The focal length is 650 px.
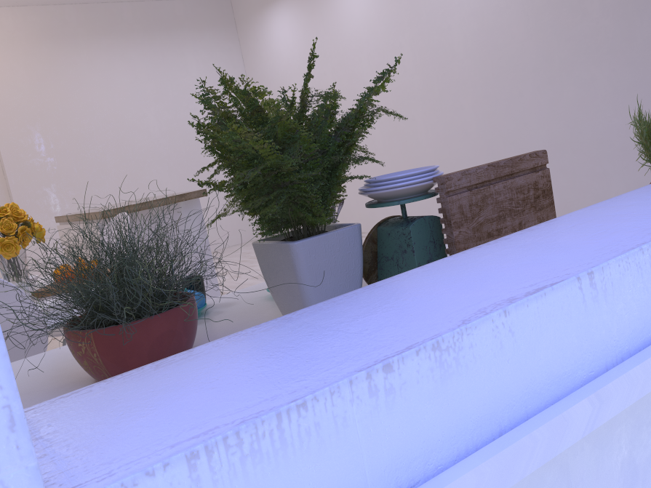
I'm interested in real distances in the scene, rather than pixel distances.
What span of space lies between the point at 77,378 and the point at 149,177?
6312 mm

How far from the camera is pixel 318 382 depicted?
0.39 meters

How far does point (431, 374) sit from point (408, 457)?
55mm

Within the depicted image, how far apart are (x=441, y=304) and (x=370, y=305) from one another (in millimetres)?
65

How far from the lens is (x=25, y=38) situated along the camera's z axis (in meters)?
6.47

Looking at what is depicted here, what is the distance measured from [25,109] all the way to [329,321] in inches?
269

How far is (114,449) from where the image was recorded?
35 cm

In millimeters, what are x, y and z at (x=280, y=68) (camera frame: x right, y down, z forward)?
(-511, -1990, 7286)

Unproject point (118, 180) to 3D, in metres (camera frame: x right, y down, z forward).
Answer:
(-2.28, -0.70, 7.02)

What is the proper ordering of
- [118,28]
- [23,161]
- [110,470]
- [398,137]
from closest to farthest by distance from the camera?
[110,470], [398,137], [23,161], [118,28]

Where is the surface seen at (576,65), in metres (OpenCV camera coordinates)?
(1.71, -1.21, 4.44)

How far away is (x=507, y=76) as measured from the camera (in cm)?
490

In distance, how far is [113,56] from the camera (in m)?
6.98

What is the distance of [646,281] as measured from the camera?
0.58m

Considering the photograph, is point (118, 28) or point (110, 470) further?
point (118, 28)

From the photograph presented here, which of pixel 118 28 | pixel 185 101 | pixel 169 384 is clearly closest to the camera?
pixel 169 384

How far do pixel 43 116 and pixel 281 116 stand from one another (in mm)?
6290

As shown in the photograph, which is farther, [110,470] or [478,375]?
[478,375]

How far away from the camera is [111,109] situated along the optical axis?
274 inches

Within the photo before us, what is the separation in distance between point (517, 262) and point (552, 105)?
14.5 ft

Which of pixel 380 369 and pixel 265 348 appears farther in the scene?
pixel 265 348

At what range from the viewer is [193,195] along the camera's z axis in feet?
12.7

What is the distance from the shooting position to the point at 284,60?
7.19m
